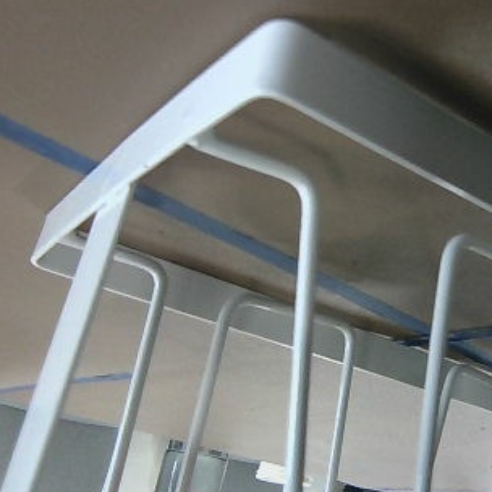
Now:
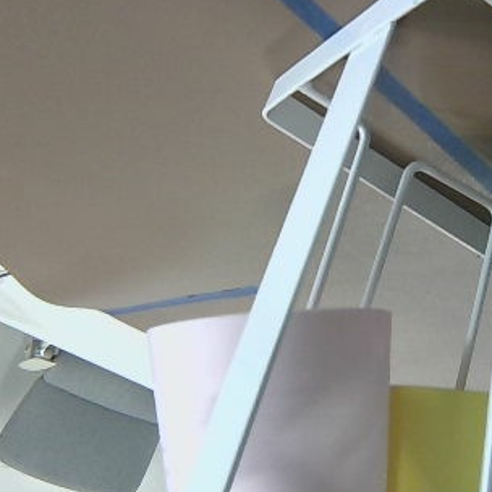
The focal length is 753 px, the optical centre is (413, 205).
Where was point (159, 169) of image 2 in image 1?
out of view
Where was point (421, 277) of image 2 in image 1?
hidden
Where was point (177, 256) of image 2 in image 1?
[30, 353]
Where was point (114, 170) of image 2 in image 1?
out of view
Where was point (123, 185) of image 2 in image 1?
out of view
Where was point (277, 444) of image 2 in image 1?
out of view
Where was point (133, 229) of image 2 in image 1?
out of view
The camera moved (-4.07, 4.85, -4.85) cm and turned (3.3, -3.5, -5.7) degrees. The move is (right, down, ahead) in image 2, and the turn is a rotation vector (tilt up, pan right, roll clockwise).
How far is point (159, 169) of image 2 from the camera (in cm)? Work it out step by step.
In image 1: out of view, so can't triangulate
Estimated depth ≈ 34.3 cm
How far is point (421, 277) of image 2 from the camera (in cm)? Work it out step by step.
In image 1: hidden, so can't triangulate
Estimated depth ≈ 37.7 cm
